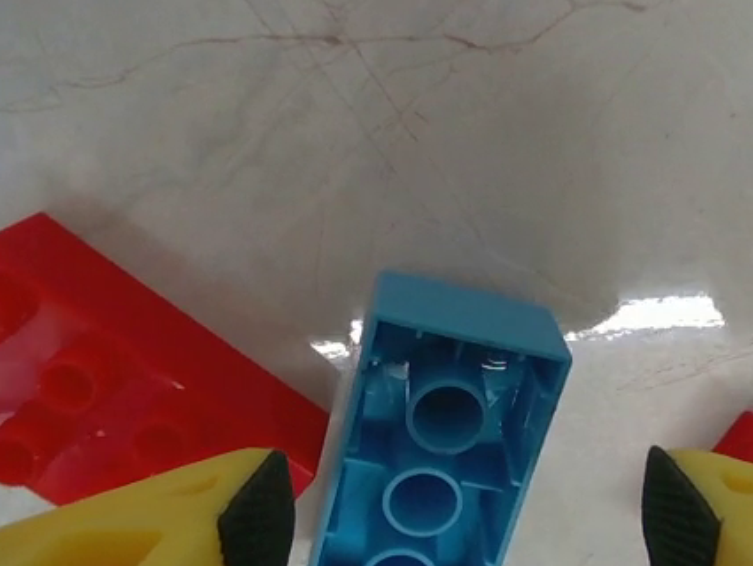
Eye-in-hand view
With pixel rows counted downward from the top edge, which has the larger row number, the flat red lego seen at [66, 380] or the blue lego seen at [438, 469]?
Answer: The blue lego.
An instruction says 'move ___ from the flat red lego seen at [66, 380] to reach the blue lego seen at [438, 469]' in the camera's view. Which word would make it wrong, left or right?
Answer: Left.
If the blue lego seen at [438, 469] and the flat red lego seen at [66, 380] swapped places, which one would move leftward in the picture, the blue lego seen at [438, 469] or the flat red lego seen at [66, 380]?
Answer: The blue lego.
